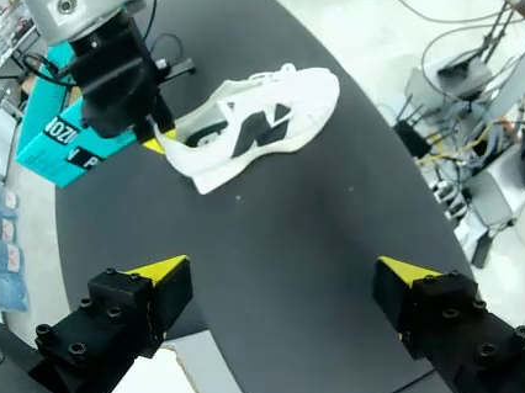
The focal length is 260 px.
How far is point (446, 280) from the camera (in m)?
0.072
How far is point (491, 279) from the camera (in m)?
0.853
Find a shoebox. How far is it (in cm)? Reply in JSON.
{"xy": [67, 145], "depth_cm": 36.7}
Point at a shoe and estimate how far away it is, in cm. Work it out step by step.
Pixel: (272, 112)
Opposite edges: (234, 81), (268, 153)
Apparent size = sqrt((268 - 234)^2 + (153 - 81)^2) = 80 px
True size ≈ 11.6 cm
Distance = focal length * true size / apparent size = 260 * 11.6 / 80 = 37.7 cm
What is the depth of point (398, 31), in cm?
157.7
